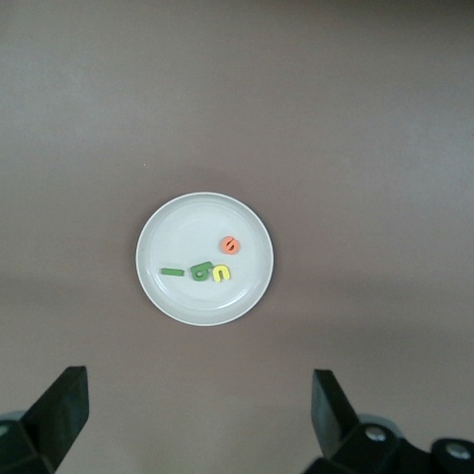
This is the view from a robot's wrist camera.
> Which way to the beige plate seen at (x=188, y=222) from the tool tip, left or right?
Left, no doubt.
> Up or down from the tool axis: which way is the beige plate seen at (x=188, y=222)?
The gripper should go up.
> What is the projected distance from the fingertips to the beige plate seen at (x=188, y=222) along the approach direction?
About 16.1 inches, forward only.
